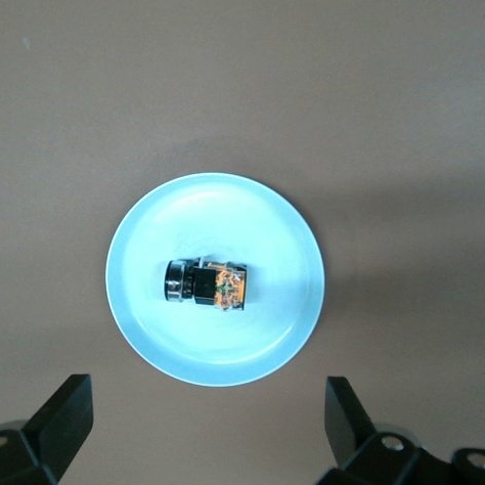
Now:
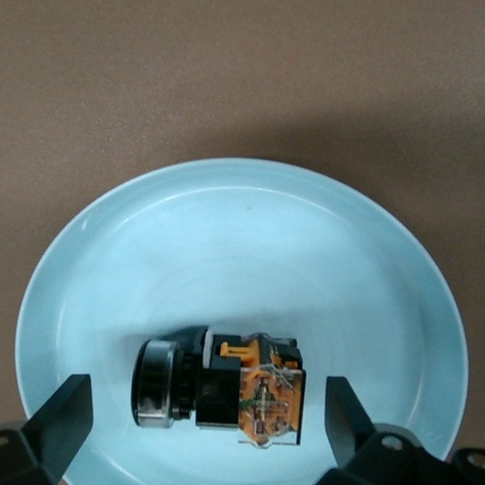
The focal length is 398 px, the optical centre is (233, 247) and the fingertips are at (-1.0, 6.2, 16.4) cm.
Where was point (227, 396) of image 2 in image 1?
[209, 282]
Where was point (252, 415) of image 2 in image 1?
[221, 294]
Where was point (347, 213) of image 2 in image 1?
[270, 202]
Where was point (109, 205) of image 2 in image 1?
[157, 194]
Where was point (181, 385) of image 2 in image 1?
[188, 277]
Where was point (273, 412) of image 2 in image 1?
[231, 293]
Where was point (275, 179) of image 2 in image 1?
[236, 183]
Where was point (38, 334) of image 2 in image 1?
[119, 257]
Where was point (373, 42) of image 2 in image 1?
[283, 124]
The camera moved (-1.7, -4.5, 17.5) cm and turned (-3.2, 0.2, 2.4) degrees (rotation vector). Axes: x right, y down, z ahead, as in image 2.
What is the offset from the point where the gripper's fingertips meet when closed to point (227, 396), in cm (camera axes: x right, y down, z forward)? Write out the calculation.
Same point in image 1: (209, 282)
Lens distortion: small
Without the rotation = (209, 282) rotated by (3.2, -0.2, -2.4) degrees = (209, 261)
Parallax in y = 261 − 396 = -135 px
Pixels from centre = 261 − 247 = 14 px
Depth = (focal length × move down − pixels from centre × move ahead) ÷ parallax = (398 × (-4.5) − 14 × 17.5) ÷ (-135) = (-1791 − 245) ÷ (-135) = -2036 ÷ (-135) = 15.1 cm
Right of the camera = (x − centre x) × depth ÷ focal length = (227 − 233) × 15.1 ÷ 398 = -0.2 cm
Down from the camera = (y − centre y) × depth ÷ focal length = (396 − 247) × 15.1 ÷ 398 = 5.7 cm
Offset = (right, down, depth) − fingertips = (-0.2, 5.7, 15.1) − (-1.0, 6.2, 16.4) = (0.8, -0.5, -1.3) cm
Would closing now pinch that exact spot? yes
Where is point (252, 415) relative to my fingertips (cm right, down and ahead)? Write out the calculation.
Same point in image 1: (221, 294)
Lens distortion: small
Without the rotation = (221, 294) rotated by (3.2, -0.2, -2.4) degrees = (221, 272)
Parallax in y = 272 − 415 = -143 px
Pixels from centre = 272 − 247 = 25 px
Depth = (focal length × move down − pixels from centre × move ahead) ÷ parallax = (398 × (-4.5) − 25 × 17.5) ÷ (-143) = (-1791 − 437.5) ÷ (-143) = -2228.5 ÷ (-143) = 15.6 cm
Right of the camera = (x − centre x) × depth ÷ focal length = (252 − 233) × 15.6 ÷ 398 = 0.7 cm
Down from the camera = (y − centre y) × depth ÷ focal length = (415 − 247) × 15.6 ÷ 398 = 6.6 cm
Offset = (right, down, depth) − fingertips = (0.7, 6.6, 15.6) − (-1.0, 6.2, 16.4) = (1.7, 0.4, -0.8) cm
Would closing now pinch that exact spot? yes
